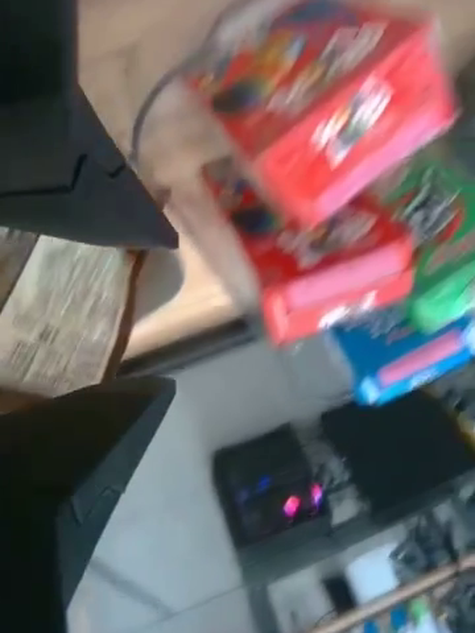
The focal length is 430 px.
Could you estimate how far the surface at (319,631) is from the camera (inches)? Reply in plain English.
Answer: The camera is separated from the surface at (319,631) by 83.1 inches.
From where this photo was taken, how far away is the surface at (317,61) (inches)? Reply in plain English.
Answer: The scene depth at the surface at (317,61) is 6.2 inches.
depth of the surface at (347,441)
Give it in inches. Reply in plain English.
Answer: From where the picture was taken, the surface at (347,441) is about 93.7 inches away.
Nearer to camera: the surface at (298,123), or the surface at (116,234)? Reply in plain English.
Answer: Looking at the surface at (298,123) and the surface at (116,234), what sits nearer the lens is the surface at (116,234).
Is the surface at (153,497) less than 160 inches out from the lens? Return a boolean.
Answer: True
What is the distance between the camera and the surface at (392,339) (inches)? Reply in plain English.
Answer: Looking through the camera, the surface at (392,339) is about 10.7 inches away.
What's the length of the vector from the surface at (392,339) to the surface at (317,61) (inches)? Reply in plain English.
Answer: The distance separating the surface at (392,339) and the surface at (317,61) is roughly 6.8 inches.
